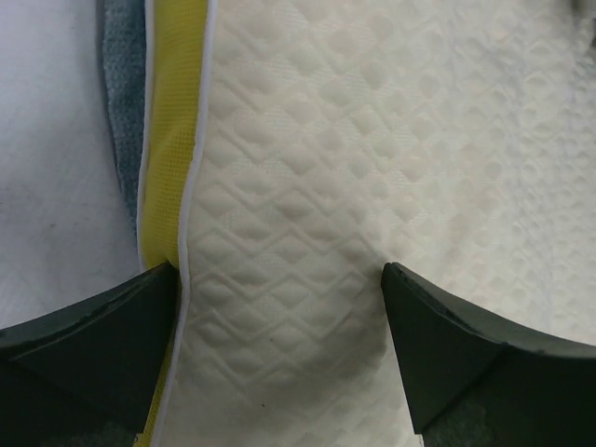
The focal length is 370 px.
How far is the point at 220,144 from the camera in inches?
4.54

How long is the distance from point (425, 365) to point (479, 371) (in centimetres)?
3.2

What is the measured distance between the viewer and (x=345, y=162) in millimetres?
135

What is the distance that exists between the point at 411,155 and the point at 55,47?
14.7 centimetres

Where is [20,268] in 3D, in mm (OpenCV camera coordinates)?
(-111, 16, 145)

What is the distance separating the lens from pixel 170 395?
12.2 cm

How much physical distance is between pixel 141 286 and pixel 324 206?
0.217ft

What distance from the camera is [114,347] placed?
95 millimetres

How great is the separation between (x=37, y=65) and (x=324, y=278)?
0.14m

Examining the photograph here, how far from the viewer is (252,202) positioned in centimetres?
12.2

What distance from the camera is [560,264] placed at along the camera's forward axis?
0.694 ft

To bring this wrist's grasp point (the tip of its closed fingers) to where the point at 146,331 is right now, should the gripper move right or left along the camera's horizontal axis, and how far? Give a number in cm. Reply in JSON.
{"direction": "left", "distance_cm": 4.2}

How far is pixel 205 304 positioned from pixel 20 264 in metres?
0.08

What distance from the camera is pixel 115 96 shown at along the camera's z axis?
144mm

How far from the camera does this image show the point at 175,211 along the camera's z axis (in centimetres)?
11.5

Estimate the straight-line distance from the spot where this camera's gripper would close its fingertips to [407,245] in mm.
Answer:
52

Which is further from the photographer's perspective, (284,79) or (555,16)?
(555,16)

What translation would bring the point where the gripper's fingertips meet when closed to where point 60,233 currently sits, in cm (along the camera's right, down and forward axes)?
(-9.3, -1.5, 0.2)

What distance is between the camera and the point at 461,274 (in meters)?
0.17

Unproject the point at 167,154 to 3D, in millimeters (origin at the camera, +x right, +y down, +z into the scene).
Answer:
(-41, -24, 117)

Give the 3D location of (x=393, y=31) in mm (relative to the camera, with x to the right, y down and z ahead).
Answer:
(37, -75, 138)

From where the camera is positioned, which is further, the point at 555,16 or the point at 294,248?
the point at 555,16

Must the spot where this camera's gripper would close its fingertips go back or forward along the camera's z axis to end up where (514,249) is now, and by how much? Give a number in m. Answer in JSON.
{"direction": "forward", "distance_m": 0.038}

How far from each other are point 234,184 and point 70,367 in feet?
0.22
